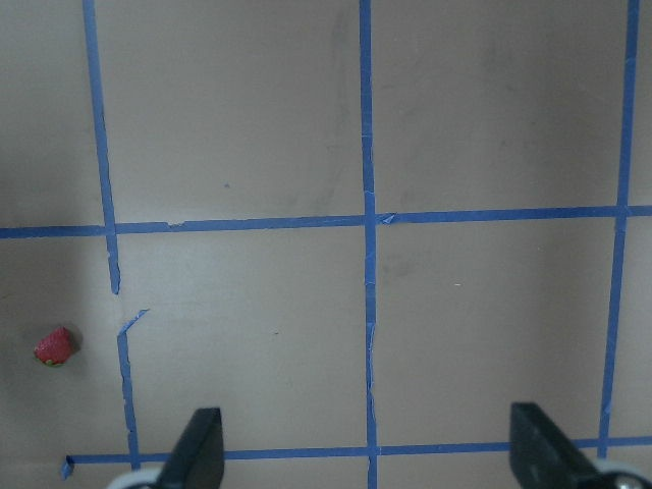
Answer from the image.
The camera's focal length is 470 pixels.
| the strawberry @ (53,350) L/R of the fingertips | Left |
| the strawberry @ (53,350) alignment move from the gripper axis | 26.9 cm left, 6.8 cm down |
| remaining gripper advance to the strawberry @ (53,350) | 26.8 cm |
